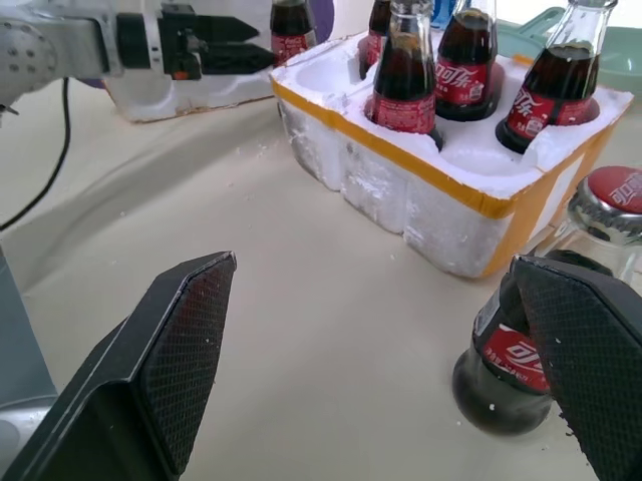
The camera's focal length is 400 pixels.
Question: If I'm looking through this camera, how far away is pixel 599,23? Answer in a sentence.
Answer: The camera sees pixel 599,23 at a depth of 10.0 in.

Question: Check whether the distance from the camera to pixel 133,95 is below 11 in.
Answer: no

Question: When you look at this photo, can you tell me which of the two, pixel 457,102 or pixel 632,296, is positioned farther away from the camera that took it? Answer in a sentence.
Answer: Seen from the camera, of pixel 457,102 and pixel 632,296 the further one is pixel 457,102.

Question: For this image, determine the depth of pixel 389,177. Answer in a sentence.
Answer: Pixel 389,177 has a depth from the camera of 12.0 in.

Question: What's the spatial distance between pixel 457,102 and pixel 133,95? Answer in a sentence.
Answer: Measured point to point, pixel 457,102 and pixel 133,95 are 14.7 in apart.

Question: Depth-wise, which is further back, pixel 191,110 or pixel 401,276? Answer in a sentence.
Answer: Looking at pixel 191,110 and pixel 401,276, the one further back is pixel 191,110.

